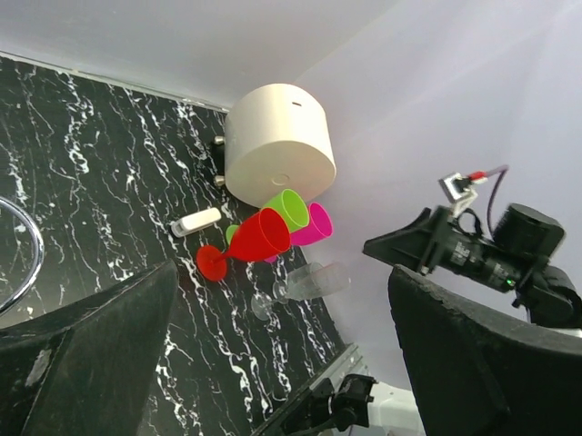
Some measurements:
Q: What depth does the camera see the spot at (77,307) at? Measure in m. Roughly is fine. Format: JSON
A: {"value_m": 0.09}
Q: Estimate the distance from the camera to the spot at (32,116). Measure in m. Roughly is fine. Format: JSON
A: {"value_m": 0.53}
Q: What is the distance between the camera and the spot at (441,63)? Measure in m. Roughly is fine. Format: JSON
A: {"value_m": 0.80}
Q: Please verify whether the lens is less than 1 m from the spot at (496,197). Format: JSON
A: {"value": true}
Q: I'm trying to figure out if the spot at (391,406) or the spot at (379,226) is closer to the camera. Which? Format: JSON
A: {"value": "spot at (391,406)"}
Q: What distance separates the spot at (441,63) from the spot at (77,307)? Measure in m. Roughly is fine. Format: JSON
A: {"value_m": 0.90}
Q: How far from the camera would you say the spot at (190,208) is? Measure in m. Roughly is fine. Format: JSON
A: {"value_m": 0.71}
